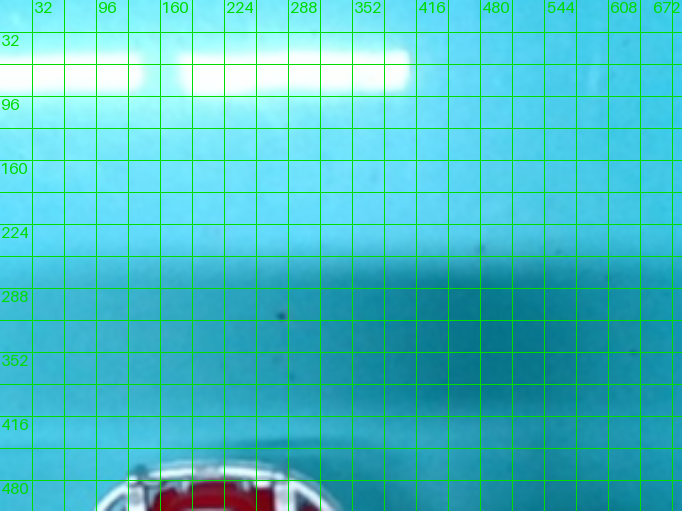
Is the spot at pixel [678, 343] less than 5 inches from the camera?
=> no
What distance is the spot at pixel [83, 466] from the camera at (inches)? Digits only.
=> 7.7
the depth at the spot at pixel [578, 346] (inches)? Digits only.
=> 7.9
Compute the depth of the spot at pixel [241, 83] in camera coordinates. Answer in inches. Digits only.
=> 7.6
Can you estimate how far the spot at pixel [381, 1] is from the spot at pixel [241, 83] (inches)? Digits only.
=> 1.2
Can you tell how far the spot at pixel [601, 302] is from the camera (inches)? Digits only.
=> 7.8
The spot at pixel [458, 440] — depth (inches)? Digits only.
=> 7.9
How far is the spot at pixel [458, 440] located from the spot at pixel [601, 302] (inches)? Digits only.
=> 1.5
